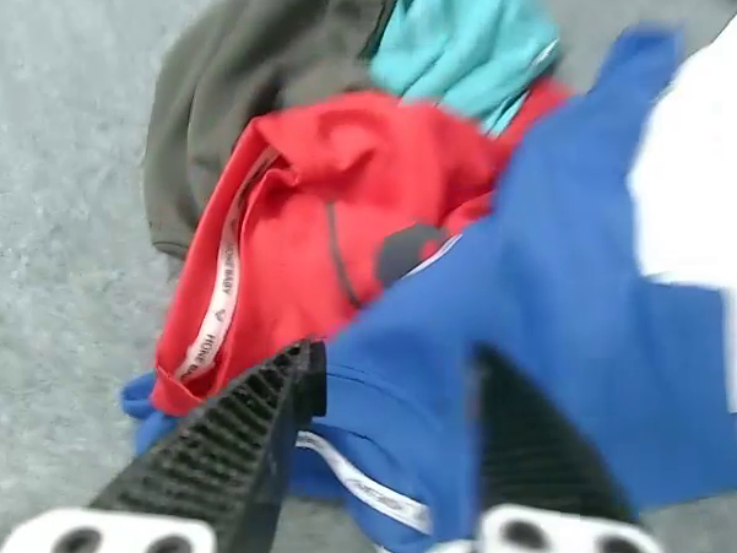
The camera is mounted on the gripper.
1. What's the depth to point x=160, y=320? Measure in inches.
12.1
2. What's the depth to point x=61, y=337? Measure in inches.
12.1
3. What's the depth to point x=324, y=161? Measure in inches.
9.5
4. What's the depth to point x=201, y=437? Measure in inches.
3.8
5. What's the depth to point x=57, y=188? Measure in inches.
13.0
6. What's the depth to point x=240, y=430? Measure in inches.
3.8
